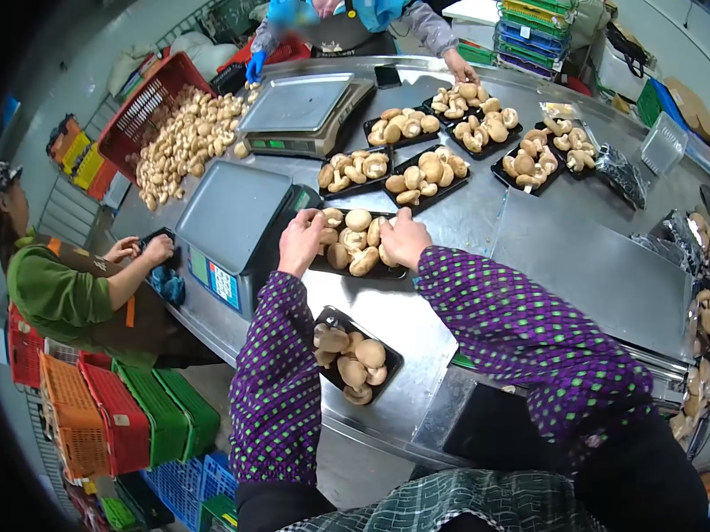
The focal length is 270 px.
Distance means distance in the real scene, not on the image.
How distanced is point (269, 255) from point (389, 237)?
1.013ft

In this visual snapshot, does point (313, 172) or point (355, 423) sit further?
point (313, 172)

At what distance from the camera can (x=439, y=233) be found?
571 mm

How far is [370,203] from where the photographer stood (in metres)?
0.641

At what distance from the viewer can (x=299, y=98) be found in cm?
69.6

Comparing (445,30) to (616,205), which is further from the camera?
(445,30)

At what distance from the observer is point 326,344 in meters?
0.489

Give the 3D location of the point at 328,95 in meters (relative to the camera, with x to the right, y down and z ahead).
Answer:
(-0.088, -0.478, 0.660)

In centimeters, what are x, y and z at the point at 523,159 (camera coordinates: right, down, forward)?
(37.1, -23.9, 49.0)

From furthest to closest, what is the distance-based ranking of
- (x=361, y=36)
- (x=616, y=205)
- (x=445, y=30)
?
(x=361, y=36), (x=445, y=30), (x=616, y=205)

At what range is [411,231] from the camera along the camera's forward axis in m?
0.391

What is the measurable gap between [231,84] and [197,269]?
1.010 m

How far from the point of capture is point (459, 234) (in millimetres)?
551

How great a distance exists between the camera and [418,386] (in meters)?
0.484

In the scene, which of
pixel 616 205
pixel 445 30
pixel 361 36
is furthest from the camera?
pixel 361 36

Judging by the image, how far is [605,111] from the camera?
56.1 centimetres

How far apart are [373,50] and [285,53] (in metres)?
1.480

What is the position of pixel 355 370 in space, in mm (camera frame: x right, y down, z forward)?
(-3, 185, 456)

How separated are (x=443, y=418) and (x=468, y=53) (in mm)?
2474

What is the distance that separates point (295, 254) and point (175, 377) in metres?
1.676

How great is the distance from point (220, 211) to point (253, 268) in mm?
185

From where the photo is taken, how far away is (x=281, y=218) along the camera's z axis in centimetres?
59.5
